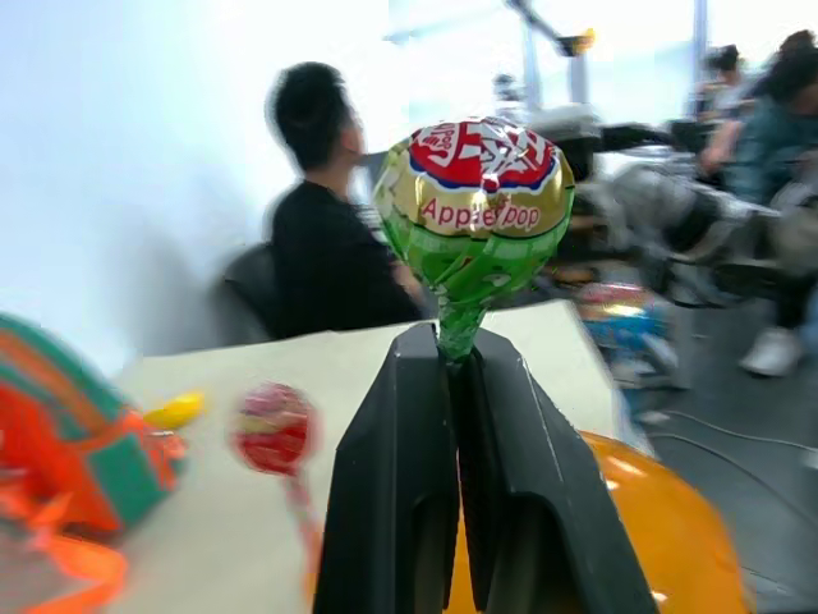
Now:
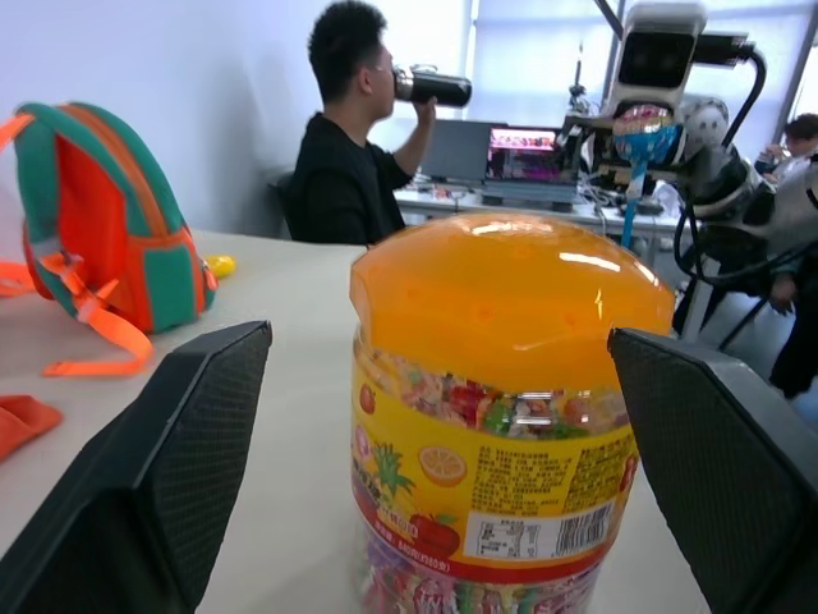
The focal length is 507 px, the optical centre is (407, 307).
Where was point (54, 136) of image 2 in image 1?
out of view
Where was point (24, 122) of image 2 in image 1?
out of view
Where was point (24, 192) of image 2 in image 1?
out of view
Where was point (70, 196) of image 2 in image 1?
out of view
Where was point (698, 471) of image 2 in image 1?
on the gripper
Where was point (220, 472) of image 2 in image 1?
on the gripper
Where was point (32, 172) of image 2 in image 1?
out of view
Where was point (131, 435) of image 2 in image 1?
on the gripper
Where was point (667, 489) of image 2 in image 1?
on the gripper
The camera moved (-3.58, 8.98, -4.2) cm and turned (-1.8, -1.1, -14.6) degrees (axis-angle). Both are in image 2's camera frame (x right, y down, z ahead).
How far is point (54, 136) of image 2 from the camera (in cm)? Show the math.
Match in image 1: out of view, so can't triangulate
Estimated depth ~ 42.5 cm
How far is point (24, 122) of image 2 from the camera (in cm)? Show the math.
Match in image 1: out of view, so can't triangulate
Estimated depth ~ 42.3 cm
